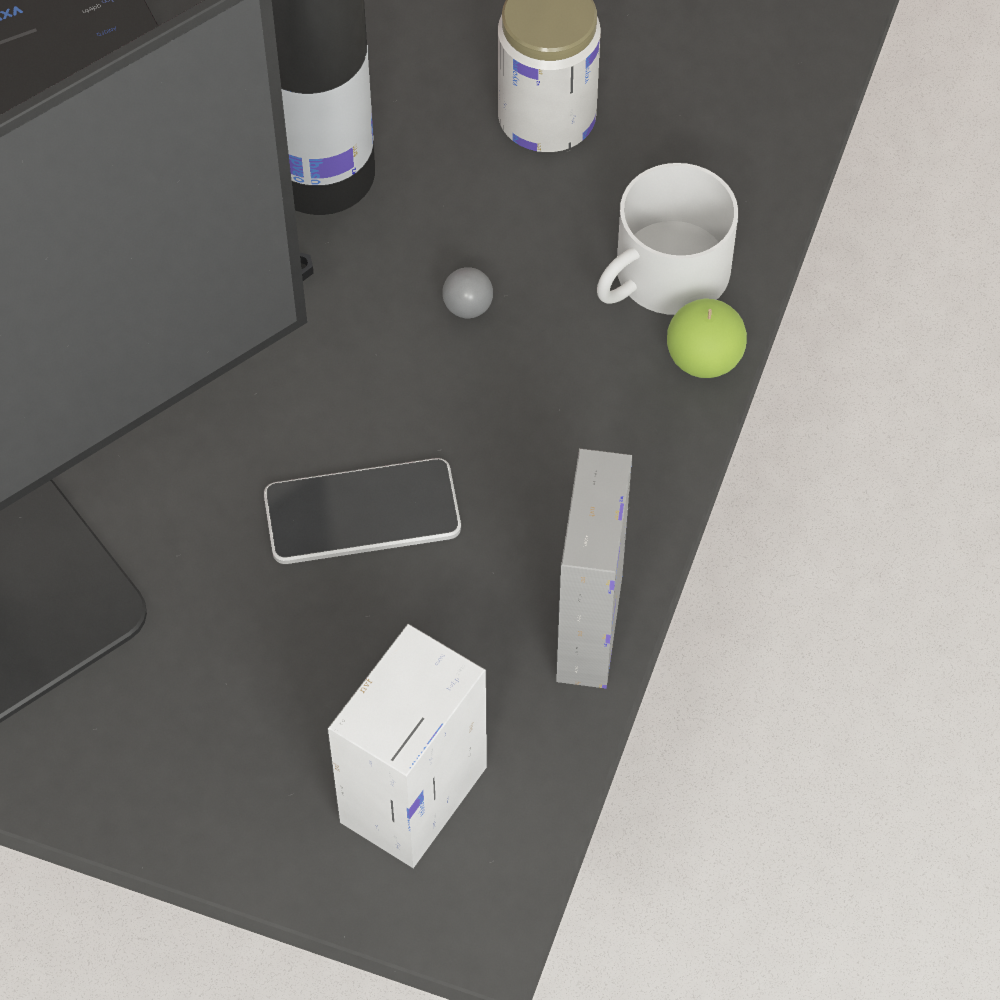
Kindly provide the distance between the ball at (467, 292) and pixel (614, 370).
0.13m
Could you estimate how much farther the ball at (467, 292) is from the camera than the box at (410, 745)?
0.33m
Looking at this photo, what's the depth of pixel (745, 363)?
2.11m
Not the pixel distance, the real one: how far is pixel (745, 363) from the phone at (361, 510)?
0.33m
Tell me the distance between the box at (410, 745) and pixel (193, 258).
0.36m
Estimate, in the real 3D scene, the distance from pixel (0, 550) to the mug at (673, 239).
0.59m
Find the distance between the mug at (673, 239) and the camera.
2.16m
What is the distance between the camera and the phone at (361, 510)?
2.03m
